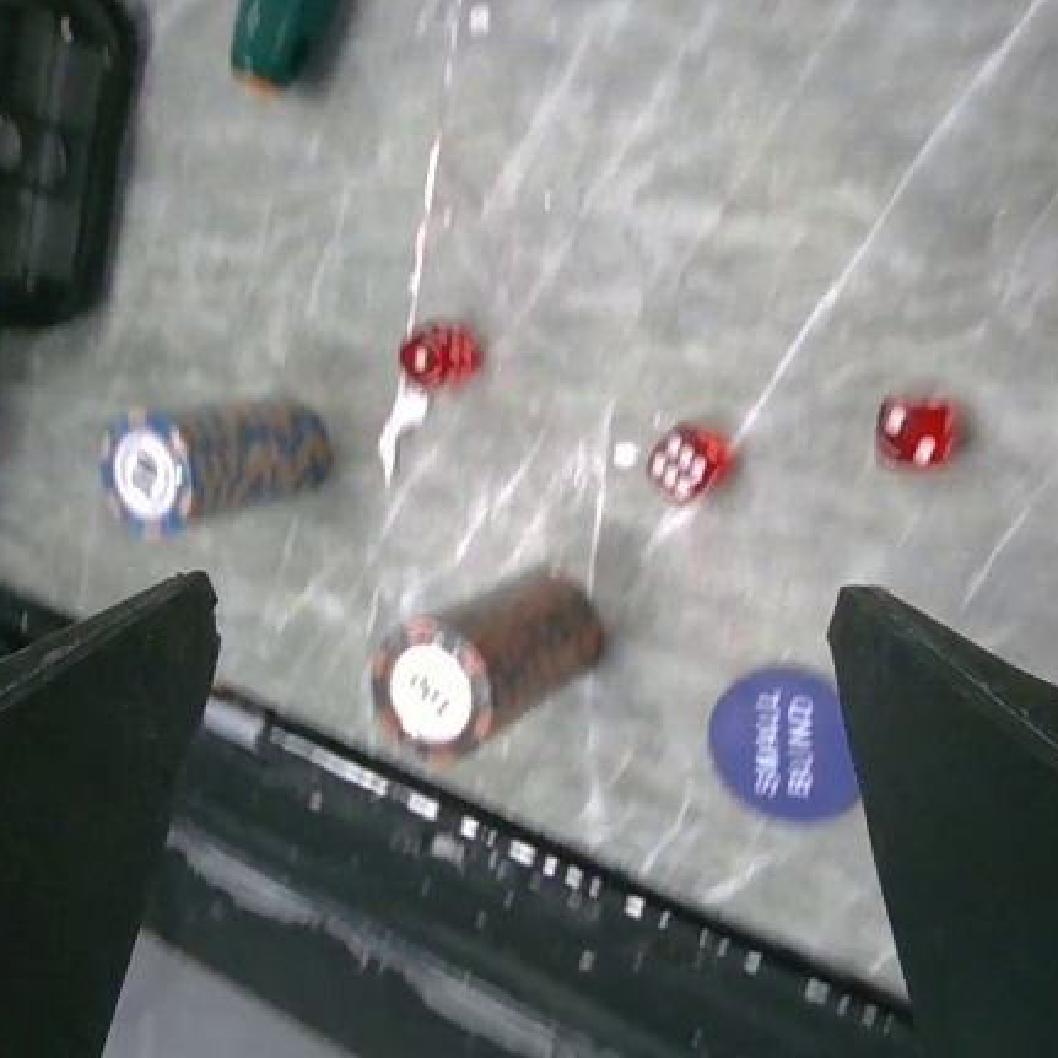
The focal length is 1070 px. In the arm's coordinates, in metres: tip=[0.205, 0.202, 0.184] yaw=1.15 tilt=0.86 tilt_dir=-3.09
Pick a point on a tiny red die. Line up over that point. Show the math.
Tiny red die: at (919, 420)
Spot straight below the gripper: (831, 458)
Gap right in the picture ≈ 0.026 m
Gap up in the picture ≈ 0.013 m
Picture right, in the arm's axes = (cos(yaw), sin(yaw)) = (cos(1.15), sin(1.15)) = (0.408, 0.913)
Picture up, in the arm's axes = (-sin(yaw), cos(yaw)) = (-0.913, 0.408)
Move = gap right × picture right + gap up × picture up = 0.026 × (0.408, 0.913) + 0.013 × (-0.913, 0.408) = (-0.001, 0.029) m
New position = tip + move = (0.205, 0.202) + (-0.001, 0.029) = (0.204, 0.231) m
Distance to move = √((-0.001)² + 0.029²) = 0.029 m
Already lined up (within 0.02 m)? 0.029 ≥ 0.02, so no
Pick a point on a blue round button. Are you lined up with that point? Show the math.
Blue round button: at (774, 727)
Spot straight below the gripper: (831, 458)
Gap right in the picture ≈ -0.014 m
Gap up in the picture ≈ -0.082 m
Picture right, in the arm's axes = (cos(yaw), sin(yaw)) = (cos(1.15), sin(1.15)) = (0.408, 0.913)
Picture up, in the arm's axes = (-sin(yaw), cos(yaw)) = (-0.913, 0.408)
Move = gap right × picture right + gap up × picture up = -0.014 × (0.408, 0.913) + (-0.082) × (-0.913, 0.408) = (0.069, -0.046) m
New position = tip + move = (0.205, 0.202) + (0.069, -0.046) = (0.274, 0.156) m
Distance to move = √(0.069² + (-0.046)²) = 0.083 m
Lined up (within 0.02 m)? 0.083 ≥ 0.02, so no
